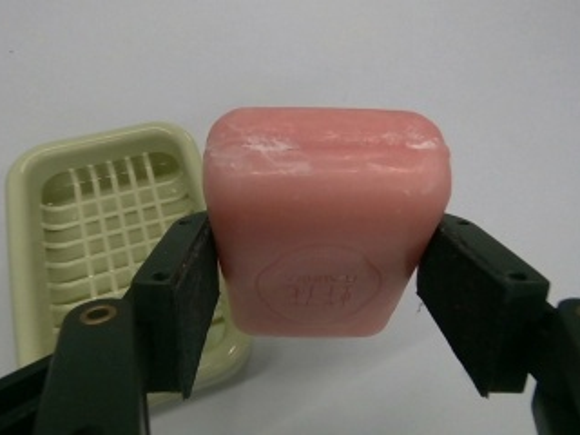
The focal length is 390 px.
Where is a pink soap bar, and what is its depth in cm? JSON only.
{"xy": [327, 178], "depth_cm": 7.6}
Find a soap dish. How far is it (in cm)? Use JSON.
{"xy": [102, 187], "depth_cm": 19.1}
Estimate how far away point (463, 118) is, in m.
0.259
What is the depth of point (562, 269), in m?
0.213
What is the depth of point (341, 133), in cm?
8.1
